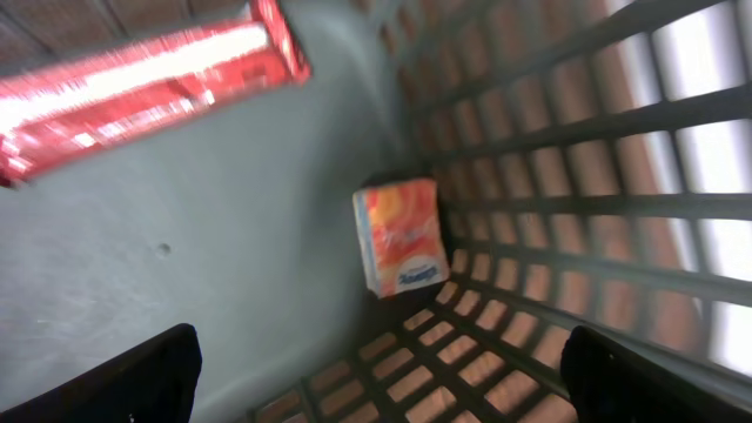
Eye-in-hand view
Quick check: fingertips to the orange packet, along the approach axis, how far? about 6.1 inches
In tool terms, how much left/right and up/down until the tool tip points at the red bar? left by 5.1 inches and up by 1.8 inches
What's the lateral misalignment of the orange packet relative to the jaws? right by 0.7 inches
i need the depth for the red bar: about 8.1 inches
